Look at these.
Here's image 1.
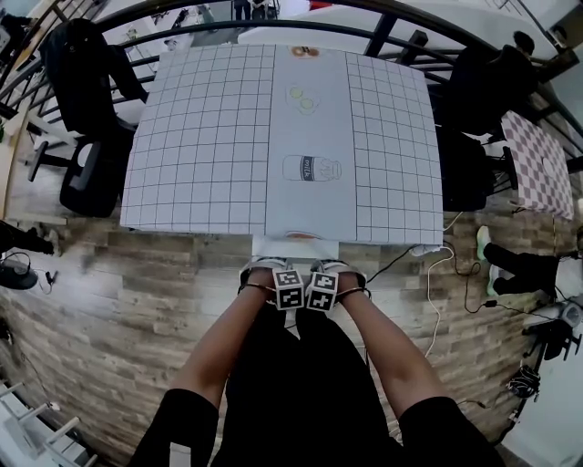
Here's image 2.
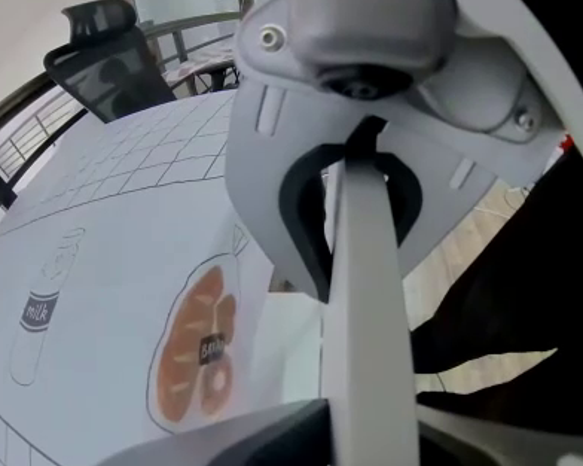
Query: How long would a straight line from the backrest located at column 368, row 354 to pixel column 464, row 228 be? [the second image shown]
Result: Approximately 143.7 centimeters.
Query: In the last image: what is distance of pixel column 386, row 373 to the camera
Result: Approximately 5.8 centimeters.
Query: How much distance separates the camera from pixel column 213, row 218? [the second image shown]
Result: Approximately 21.5 centimeters.
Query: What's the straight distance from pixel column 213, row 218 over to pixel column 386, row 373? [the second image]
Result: Approximately 19.6 centimeters.
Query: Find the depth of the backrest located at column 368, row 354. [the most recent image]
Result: Approximately 6.3 centimeters.
